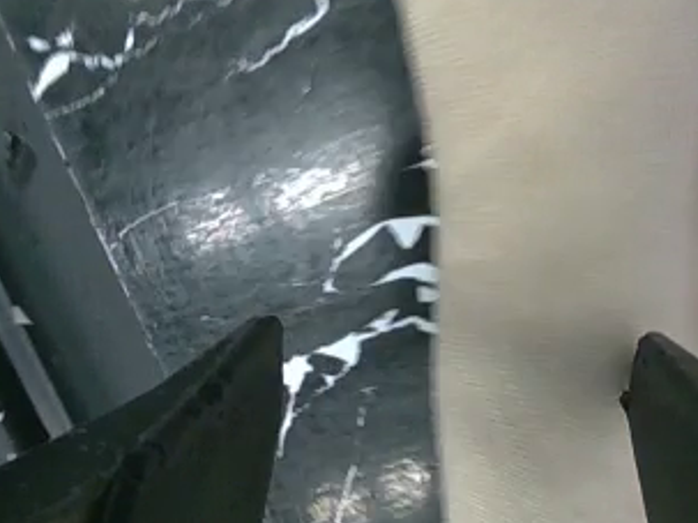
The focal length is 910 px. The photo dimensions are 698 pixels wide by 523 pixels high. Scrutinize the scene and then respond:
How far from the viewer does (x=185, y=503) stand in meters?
0.103

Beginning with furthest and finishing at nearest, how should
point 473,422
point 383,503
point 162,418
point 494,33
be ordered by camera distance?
point 383,503 > point 473,422 > point 494,33 > point 162,418

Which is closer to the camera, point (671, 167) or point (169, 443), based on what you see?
point (169, 443)

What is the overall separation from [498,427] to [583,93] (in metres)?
0.069

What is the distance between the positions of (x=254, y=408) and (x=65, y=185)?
9.6 centimetres

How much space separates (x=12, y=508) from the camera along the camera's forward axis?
81 millimetres

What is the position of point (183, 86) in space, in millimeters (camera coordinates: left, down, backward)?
(34, -37, -193)

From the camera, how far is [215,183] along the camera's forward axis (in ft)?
0.651

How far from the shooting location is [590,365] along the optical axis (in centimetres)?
17.0

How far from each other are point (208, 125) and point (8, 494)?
0.393 feet

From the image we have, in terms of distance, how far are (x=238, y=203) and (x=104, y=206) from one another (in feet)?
0.100

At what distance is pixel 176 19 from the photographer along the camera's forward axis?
189 millimetres

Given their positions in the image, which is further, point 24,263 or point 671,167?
point 24,263

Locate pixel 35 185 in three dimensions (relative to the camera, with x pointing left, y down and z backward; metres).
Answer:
(0.069, -0.017, -0.209)

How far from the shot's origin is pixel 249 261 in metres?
0.203

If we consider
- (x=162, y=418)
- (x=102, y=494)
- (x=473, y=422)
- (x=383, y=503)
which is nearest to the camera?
(x=102, y=494)

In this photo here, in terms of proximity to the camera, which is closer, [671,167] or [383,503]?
[671,167]

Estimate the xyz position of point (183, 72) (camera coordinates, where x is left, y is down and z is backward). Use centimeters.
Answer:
(3.4, -3.9, -19.2)

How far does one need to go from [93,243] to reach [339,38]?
0.074 metres

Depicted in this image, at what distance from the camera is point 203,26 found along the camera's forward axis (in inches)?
7.40

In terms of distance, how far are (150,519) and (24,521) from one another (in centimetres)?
1.8

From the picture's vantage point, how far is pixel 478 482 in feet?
0.595

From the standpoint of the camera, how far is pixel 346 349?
204 millimetres
